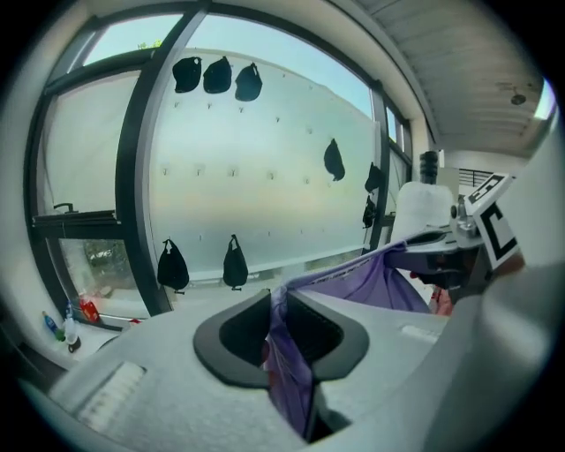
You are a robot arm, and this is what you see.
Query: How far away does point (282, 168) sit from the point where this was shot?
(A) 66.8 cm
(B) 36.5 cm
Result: (A) 66.8 cm
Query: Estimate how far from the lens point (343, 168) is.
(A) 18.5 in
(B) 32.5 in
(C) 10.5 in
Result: (B) 32.5 in
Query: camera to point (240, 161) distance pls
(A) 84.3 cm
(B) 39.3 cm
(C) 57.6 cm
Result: (C) 57.6 cm
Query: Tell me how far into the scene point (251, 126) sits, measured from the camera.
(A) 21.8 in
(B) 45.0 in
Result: (A) 21.8 in
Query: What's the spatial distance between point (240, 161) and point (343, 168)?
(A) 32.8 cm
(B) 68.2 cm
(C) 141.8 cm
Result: (B) 68.2 cm
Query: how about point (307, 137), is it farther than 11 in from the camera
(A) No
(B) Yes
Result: (B) Yes
